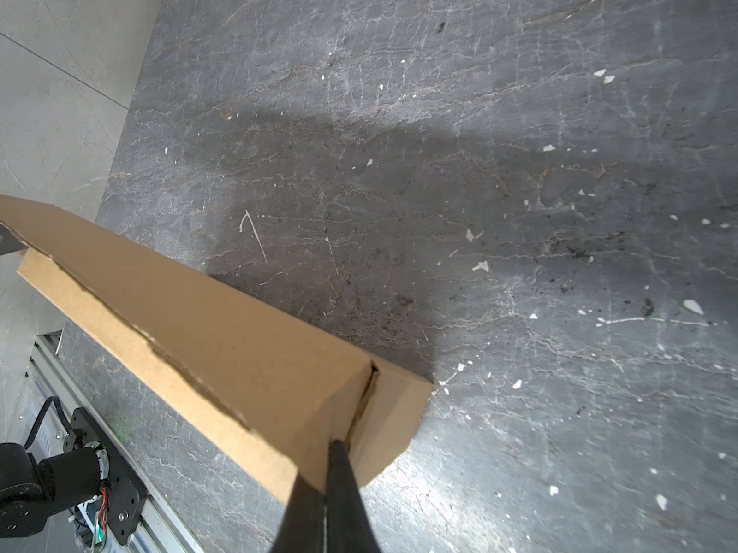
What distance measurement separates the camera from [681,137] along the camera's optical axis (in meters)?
0.22

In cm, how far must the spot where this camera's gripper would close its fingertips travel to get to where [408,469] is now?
18.4

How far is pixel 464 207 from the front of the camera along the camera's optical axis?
25.8cm

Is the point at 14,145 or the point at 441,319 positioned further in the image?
the point at 14,145

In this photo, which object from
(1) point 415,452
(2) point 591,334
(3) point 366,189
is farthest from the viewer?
(3) point 366,189

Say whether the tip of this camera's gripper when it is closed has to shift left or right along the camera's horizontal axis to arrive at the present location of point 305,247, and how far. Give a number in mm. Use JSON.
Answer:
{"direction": "left", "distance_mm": 53}

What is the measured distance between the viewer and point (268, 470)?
7.5 centimetres

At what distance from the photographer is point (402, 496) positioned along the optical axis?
0.25 metres

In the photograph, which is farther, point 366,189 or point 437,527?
point 366,189

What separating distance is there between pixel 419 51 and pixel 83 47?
57.4 cm

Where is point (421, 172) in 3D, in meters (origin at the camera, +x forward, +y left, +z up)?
(0.275, -0.042, 0.083)

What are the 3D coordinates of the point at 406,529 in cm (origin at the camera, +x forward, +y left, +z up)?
(24.3, -2.7, -18.1)

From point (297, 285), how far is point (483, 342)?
0.570 ft

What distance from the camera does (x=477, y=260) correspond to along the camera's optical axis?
250mm

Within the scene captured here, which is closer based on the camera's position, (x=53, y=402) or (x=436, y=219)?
(x=436, y=219)

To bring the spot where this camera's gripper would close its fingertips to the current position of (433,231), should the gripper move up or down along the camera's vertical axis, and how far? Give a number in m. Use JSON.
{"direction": "up", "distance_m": 0.085}

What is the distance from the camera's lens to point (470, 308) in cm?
24.7

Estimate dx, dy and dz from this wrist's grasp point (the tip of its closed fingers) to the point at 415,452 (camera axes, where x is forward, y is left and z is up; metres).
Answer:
(0.154, -0.048, -0.077)

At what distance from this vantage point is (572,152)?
23.7 cm

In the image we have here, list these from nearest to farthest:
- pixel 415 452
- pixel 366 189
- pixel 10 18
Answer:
1. pixel 415 452
2. pixel 366 189
3. pixel 10 18

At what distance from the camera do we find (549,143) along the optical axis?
0.797 ft

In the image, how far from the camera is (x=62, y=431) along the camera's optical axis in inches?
16.41

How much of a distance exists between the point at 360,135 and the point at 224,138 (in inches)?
7.60

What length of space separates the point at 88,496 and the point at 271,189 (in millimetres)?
431

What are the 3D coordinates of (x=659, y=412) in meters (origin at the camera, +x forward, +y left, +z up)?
(0.205, -0.166, -0.074)

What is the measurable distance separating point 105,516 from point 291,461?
501mm

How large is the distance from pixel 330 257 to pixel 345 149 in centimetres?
10.2
